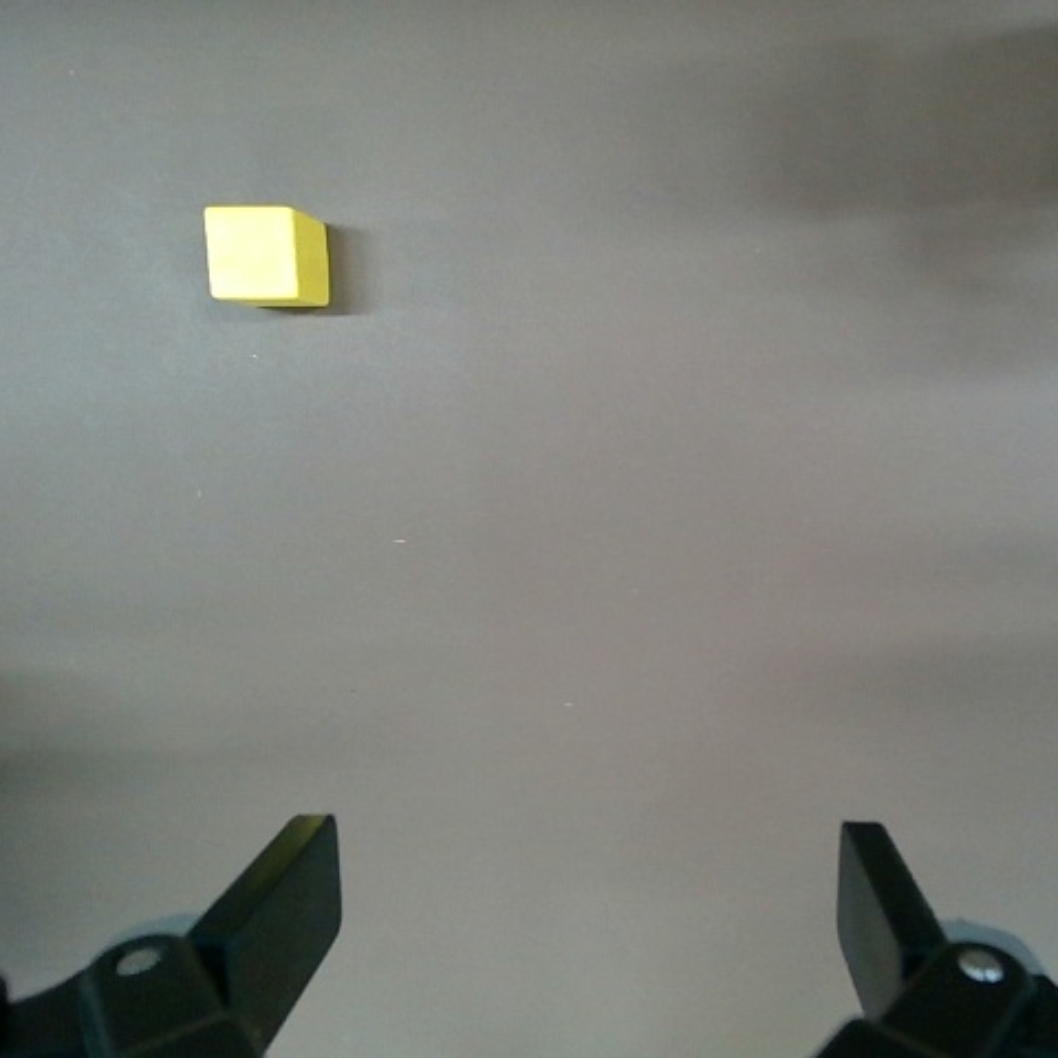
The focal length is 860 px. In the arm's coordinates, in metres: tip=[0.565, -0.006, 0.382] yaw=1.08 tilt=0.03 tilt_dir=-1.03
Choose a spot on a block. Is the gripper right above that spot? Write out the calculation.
Block: at (267, 256)
Spot straight below the gripper: (639, 541)
Offset right in the image ~ -0.201 m
Offset up in the image ~ 0.169 m
Image right, in the arm's axes = (cos(yaw), sin(yaw)) = (cos(1.08), sin(1.08)) = (0.471, 0.882)
Image up, in the arm's axes = (-sin(yaw), cos(yaw)) = (-0.882, 0.471)
Move = offset right * image right + offset up * image up = -0.201 * (0.471, 0.882) + 0.169 * (-0.882, 0.471) = (-0.244, -0.098) m
Target = tip + move = (0.565, -0.006) + (-0.244, -0.098) = (0.321, -0.104) m
Length of the move = sqrt((-0.244)**2 + (-0.098)**2) = 0.263 m
Lined up (within 0.02 m)? 0.263 >= 0.02, so no
